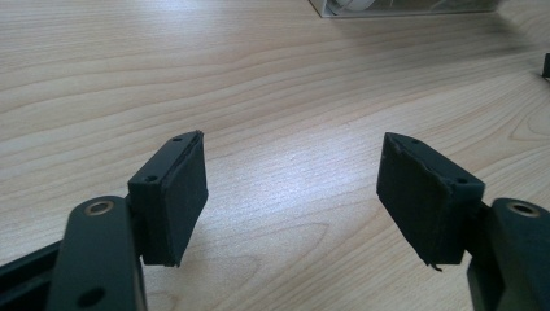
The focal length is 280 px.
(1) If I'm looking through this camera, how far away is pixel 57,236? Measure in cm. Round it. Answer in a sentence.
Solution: The z-distance from the camera to pixel 57,236 is 11 centimeters.
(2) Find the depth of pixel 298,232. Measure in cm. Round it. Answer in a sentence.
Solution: Pixel 298,232 has a depth from the camera of 14 centimeters.
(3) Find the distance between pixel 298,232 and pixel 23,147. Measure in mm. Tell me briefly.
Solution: Straight-line distance, pixel 298,232 to pixel 23,147: 135 millimeters.
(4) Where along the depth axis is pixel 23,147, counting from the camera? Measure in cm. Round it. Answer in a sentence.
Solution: In camera coordinates, pixel 23,147 has a depth of 13 centimeters.
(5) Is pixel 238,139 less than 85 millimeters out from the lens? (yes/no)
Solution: No
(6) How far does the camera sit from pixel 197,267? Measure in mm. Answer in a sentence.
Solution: In camera coordinates, pixel 197,267 has a depth of 120 millimeters.
